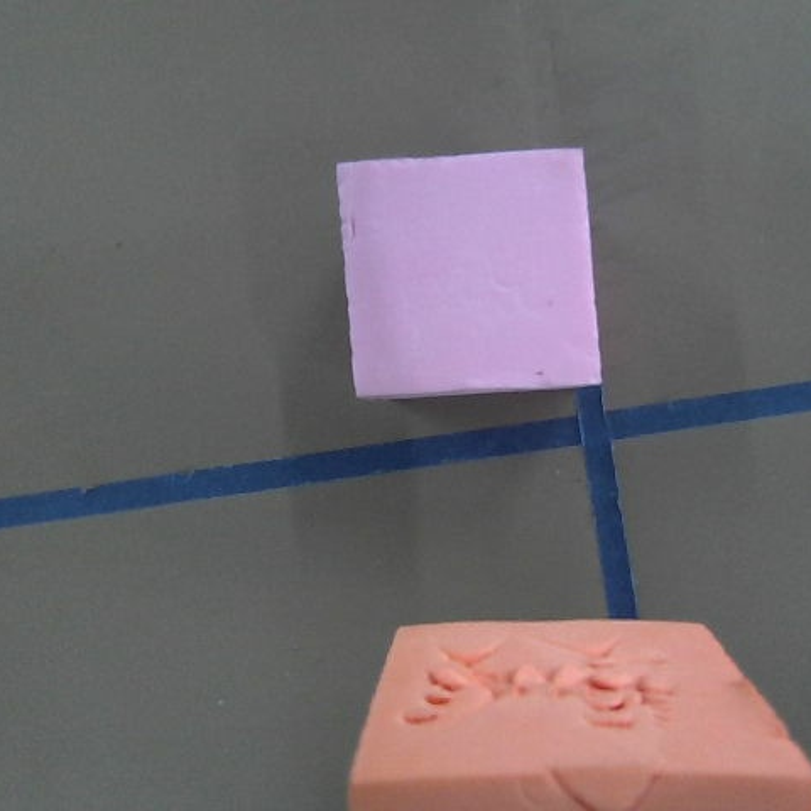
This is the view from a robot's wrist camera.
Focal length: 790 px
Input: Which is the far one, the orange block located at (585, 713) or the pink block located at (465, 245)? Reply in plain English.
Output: The pink block lies farther out.
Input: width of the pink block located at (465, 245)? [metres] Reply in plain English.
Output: Close to 0.062m.
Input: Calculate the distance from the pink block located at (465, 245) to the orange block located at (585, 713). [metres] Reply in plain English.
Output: It comes to 0.122m.
